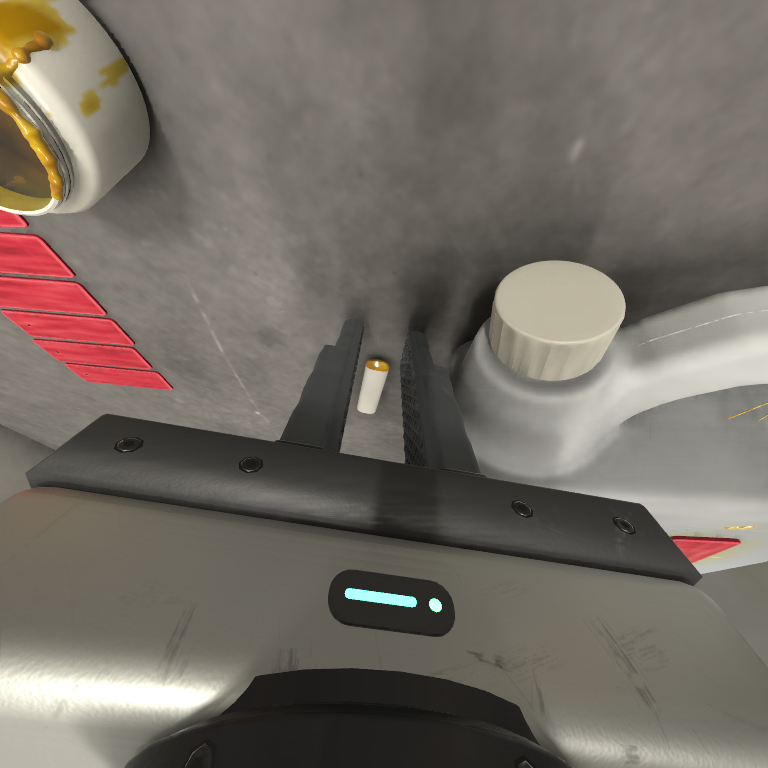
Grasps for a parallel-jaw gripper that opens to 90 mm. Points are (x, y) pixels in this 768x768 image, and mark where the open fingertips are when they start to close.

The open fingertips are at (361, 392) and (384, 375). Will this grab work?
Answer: No

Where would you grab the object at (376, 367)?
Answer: [[348, 378], [397, 387]]

